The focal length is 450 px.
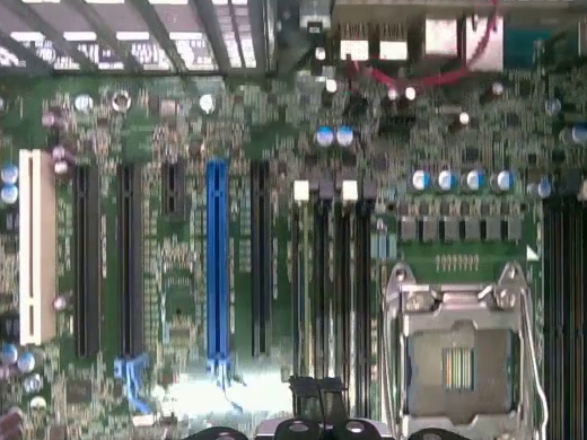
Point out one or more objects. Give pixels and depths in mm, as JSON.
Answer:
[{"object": "CPU socket", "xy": [457, 368], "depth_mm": 215}]

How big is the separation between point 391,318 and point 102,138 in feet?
0.541

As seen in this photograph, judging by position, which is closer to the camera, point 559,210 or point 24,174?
point 24,174

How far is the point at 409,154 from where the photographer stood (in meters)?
0.220

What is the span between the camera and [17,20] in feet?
0.524

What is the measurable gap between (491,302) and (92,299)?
193 mm

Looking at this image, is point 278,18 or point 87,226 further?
point 87,226

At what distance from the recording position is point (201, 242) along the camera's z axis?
215mm

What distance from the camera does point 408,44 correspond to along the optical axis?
0.679ft

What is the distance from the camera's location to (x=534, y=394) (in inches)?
8.52

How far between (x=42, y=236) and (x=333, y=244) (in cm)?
13.5

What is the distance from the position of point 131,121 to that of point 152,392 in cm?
13.1

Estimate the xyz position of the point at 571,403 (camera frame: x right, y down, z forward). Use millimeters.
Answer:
(139, 92, 218)

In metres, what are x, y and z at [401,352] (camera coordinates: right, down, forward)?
(0.052, 0.064, 0.214)

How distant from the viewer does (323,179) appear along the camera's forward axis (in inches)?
8.54

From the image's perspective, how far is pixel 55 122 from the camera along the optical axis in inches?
7.99

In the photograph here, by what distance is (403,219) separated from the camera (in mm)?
215

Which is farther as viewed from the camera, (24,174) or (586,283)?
(586,283)
